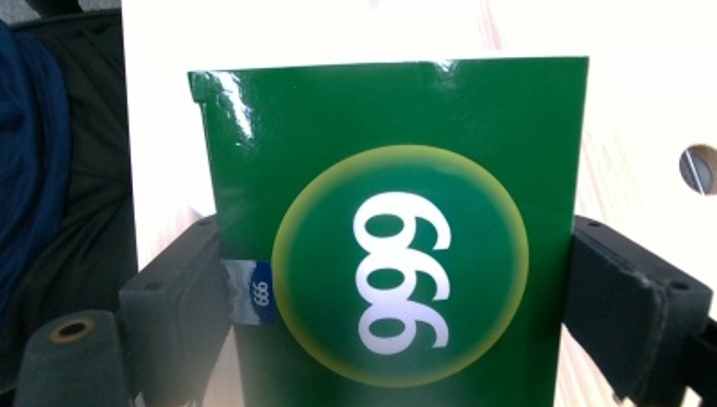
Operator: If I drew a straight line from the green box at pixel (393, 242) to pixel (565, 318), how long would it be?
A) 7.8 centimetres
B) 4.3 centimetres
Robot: B
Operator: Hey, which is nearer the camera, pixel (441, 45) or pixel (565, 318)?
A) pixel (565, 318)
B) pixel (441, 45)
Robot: A
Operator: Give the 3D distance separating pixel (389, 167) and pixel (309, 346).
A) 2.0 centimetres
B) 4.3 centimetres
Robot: B
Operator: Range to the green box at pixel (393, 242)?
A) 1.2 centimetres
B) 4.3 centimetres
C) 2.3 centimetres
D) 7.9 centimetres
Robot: D
